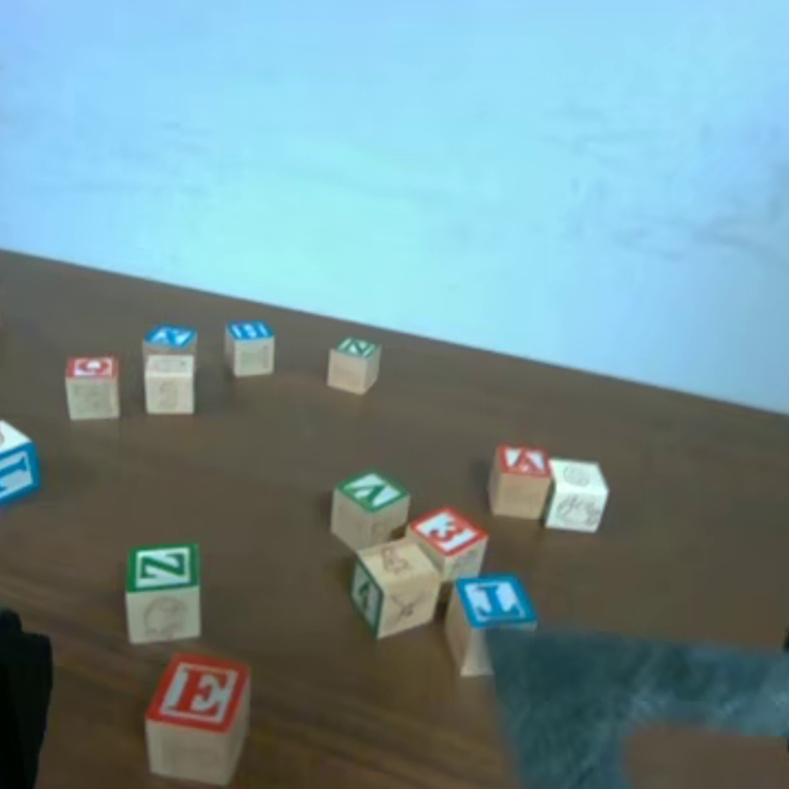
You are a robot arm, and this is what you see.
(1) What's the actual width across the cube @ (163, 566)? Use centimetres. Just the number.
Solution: 3
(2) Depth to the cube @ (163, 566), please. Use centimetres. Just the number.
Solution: 31
